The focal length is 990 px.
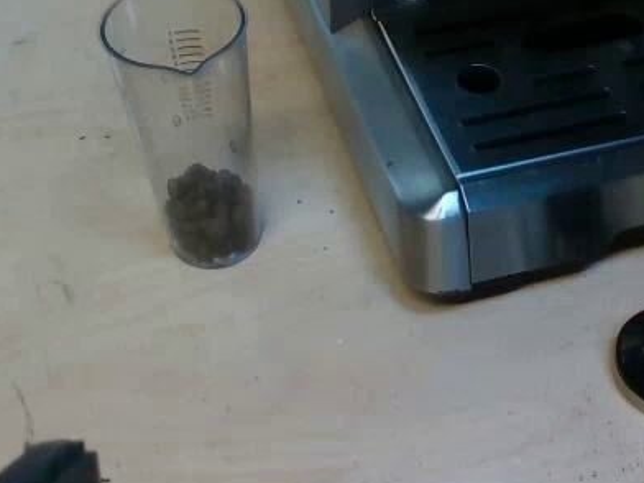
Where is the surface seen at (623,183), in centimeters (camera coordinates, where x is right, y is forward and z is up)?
(11.8, 38.9, 2.3)

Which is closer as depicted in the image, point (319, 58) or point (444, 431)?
point (444, 431)

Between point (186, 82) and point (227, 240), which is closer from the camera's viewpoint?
point (186, 82)

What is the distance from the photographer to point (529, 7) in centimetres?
45.5

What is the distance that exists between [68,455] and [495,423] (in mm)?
285

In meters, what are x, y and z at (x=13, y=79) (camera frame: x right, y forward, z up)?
(-0.158, 0.523, 0.083)

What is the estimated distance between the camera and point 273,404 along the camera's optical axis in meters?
0.384

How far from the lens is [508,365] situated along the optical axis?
15.41 inches

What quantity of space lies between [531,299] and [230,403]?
0.132 meters

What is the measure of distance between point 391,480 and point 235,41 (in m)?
0.167

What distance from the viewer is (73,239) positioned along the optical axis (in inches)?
17.63

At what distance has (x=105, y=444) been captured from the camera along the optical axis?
376 mm

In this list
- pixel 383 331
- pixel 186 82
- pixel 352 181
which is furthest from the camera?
pixel 352 181

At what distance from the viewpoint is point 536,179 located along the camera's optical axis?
38.4cm

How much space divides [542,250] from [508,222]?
0.025 m

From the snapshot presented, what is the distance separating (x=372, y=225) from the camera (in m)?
0.445

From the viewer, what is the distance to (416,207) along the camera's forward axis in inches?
14.98

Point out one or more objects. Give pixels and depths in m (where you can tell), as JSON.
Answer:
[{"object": "espresso machine", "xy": [567, 94], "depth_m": 0.414}, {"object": "clear measuring glass", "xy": [186, 128]}]
